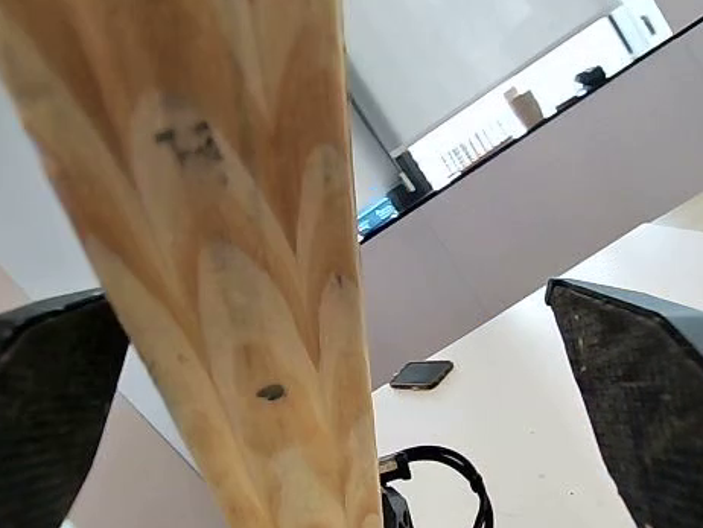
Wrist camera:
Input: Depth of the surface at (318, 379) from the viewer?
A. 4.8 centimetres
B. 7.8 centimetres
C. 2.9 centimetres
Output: B
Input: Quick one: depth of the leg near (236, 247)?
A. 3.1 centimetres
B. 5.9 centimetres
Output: B
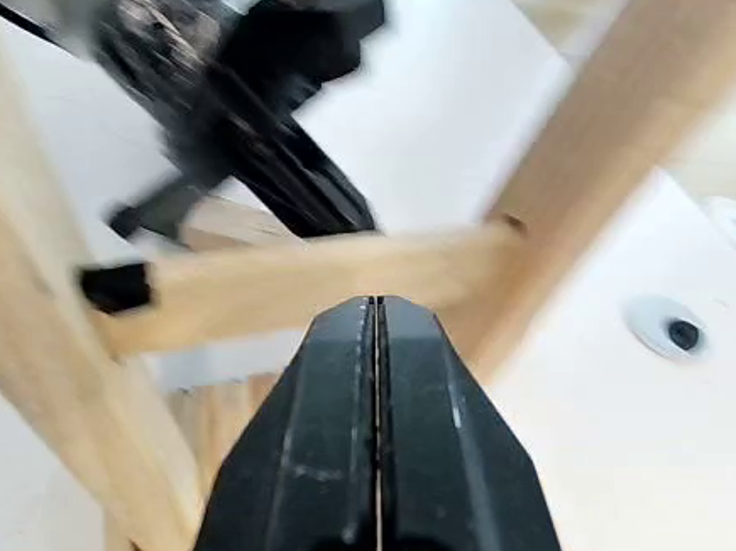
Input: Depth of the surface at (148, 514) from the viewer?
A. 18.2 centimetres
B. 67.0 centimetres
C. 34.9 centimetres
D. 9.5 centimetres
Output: A
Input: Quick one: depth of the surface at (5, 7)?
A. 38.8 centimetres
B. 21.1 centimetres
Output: B
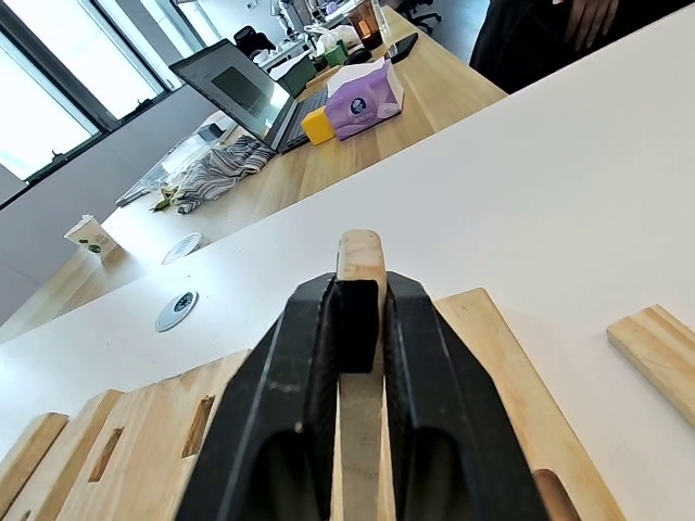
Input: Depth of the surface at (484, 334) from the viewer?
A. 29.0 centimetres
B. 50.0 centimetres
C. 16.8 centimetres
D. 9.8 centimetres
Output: C
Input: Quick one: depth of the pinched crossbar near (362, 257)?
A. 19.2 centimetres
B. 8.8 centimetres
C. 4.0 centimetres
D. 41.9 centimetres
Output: B
